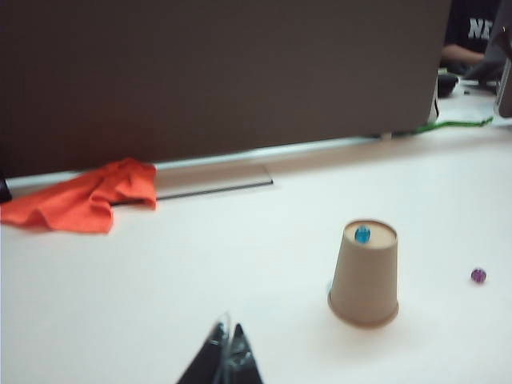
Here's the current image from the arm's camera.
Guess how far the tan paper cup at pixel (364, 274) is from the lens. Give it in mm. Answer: approx. 356 millimetres
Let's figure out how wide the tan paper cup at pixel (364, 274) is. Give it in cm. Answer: approx. 6.5 centimetres
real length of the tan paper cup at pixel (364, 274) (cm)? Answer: approx. 11.0 centimetres
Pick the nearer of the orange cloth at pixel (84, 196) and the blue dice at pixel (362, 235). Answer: the blue dice
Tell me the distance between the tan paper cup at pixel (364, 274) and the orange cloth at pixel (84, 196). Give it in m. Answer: approx. 0.489 metres
